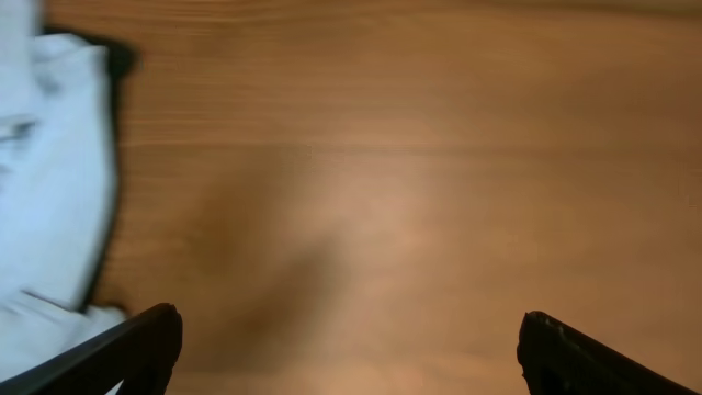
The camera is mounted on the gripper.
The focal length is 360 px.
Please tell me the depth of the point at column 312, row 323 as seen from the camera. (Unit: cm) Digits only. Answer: 33.4
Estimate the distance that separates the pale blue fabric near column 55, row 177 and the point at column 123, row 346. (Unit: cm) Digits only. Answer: 30.0
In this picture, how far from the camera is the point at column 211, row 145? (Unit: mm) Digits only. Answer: 335
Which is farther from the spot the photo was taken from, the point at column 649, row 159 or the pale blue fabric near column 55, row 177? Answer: point at column 649, row 159
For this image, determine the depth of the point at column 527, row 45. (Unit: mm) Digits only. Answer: 389
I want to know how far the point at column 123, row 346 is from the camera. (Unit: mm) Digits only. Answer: 72
